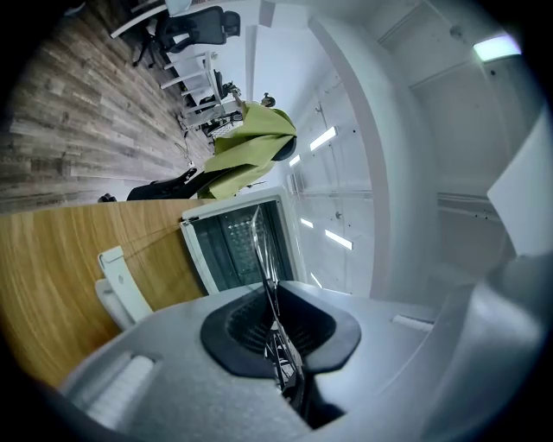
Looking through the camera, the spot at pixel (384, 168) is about 994 millimetres away.
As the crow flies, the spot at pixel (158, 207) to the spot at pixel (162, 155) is 1755 millimetres.
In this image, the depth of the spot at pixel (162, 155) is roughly 1253 millimetres.
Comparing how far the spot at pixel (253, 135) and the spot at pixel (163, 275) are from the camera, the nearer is the spot at pixel (163, 275).
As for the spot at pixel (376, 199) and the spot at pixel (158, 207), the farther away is the spot at pixel (376, 199).
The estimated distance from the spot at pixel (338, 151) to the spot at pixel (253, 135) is 3508 millimetres.
